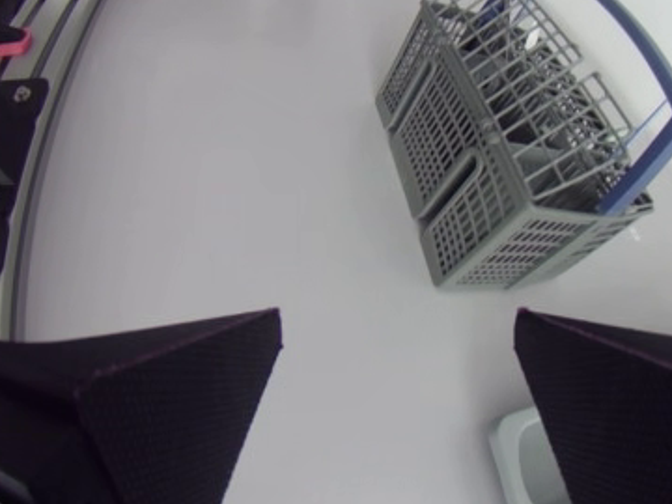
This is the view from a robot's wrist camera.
Which is the more distant of point 198,62 and point 499,478?
Answer: point 198,62
is point 299,12 nearer to camera compared to the basket at 523,120
Answer: No
Estimate the true distance between the basket at 523,120 and point 308,167. Report lengths in centimeters.
Answer: 17.0
Could you estimate how far point 178,266 is from the camera? Report lengths in centimeters.
Answer: 26.6
I want to know how far point 84,34 is from the camera. Report lengths in centimeters.
Answer: 31.7
Point 475,249 is how far from the camera? Report lengths in centimeters.
Answer: 26.7
